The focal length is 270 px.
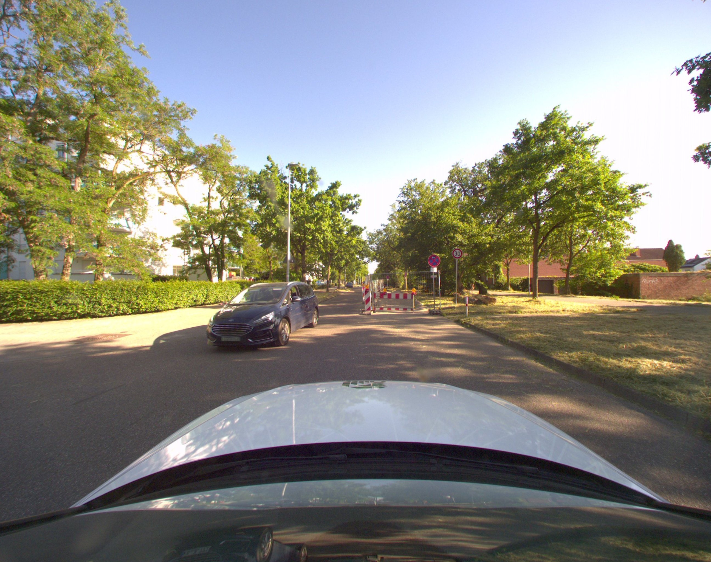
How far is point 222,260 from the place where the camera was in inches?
1071

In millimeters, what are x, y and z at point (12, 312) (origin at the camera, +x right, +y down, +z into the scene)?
(-13074, 1229, 10001)

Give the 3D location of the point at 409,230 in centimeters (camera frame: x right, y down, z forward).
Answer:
(437, -432, 2366)

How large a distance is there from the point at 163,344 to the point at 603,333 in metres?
11.5

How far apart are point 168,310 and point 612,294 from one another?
109 feet

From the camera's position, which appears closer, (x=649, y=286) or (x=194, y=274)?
(x=649, y=286)

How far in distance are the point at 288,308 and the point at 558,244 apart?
88.6 feet

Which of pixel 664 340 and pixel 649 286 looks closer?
pixel 664 340

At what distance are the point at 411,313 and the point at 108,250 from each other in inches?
743

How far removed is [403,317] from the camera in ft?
37.5

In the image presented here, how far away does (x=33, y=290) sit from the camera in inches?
398

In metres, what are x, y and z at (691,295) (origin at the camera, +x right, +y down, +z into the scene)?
(26.68, 1.29, 21.44)

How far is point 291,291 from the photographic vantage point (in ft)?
26.2

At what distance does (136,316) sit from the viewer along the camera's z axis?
480 inches

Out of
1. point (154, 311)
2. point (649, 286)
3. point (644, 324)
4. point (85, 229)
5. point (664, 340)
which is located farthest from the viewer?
point (649, 286)

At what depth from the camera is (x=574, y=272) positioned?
24.2 m

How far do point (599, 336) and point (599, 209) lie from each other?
10889 mm

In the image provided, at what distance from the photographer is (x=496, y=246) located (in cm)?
2005

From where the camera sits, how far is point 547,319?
31.0 feet

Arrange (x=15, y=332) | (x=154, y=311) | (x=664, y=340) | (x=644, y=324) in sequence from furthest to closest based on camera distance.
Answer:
(x=154, y=311) > (x=15, y=332) > (x=644, y=324) > (x=664, y=340)

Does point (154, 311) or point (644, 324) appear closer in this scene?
point (644, 324)

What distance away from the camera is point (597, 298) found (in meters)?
19.9

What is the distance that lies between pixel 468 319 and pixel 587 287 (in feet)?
83.8
